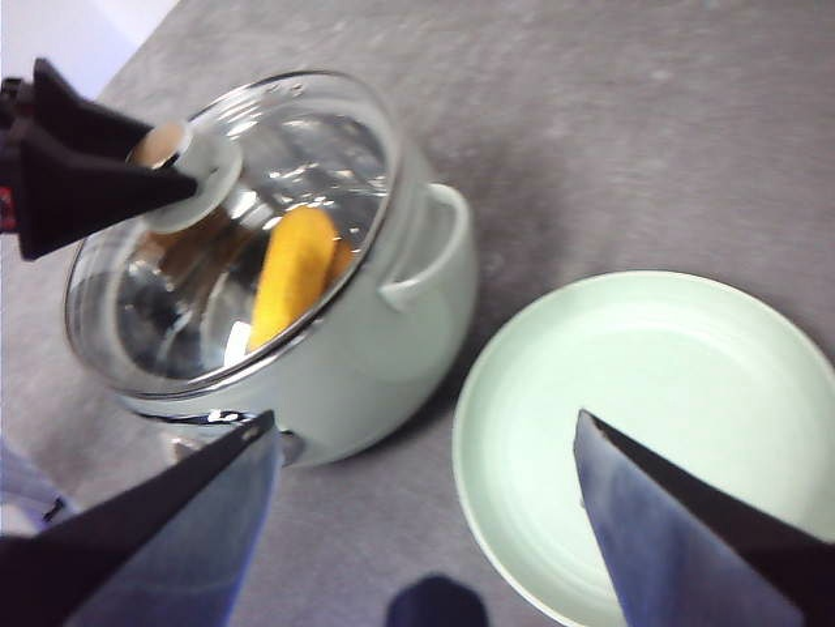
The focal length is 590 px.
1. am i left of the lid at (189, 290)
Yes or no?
No.
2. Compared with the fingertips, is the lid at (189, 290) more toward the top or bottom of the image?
The lid at (189, 290) is closer to the top edge than the fingertips.
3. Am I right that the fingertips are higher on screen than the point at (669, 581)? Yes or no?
Yes.
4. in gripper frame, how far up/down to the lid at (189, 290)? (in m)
The TCP, moving up or down in the gripper's frame to center on the lid at (189, 290), needs to go 0.075 m down.
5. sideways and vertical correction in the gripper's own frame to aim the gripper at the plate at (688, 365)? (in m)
You'd move 0.151 m to the right and 0.079 m down.
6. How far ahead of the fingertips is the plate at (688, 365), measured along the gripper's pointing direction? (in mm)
Estimated 191 mm.
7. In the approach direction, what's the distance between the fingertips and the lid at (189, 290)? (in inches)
12.1 in ahead.
